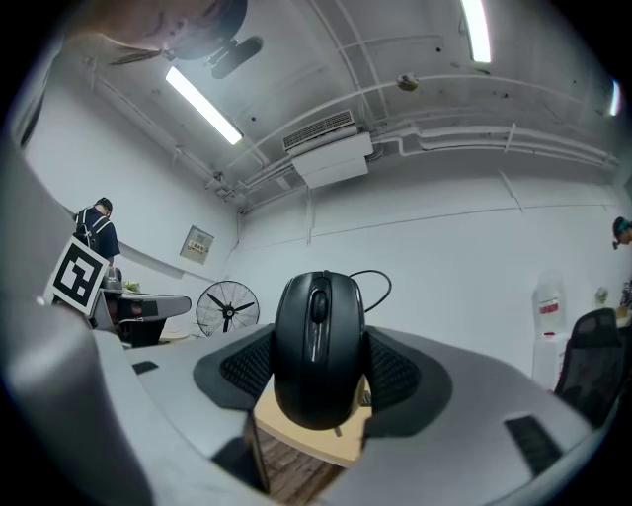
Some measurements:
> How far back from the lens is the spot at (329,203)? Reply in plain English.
Measured from the camera, the spot at (329,203) is 2058 mm away.
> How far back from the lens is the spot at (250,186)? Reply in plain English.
Measured from the camera, the spot at (250,186) is 2317 mm away.
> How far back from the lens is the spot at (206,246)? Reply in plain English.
Measured from the camera, the spot at (206,246) is 2279 mm away.
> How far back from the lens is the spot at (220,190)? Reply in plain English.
Measured from the camera, the spot at (220,190) is 2359 mm away.
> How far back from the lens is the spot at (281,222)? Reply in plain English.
Measured from the camera, the spot at (281,222) is 2338 mm away.
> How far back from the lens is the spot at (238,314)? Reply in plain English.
Measured from the camera, the spot at (238,314) is 1705 mm away.
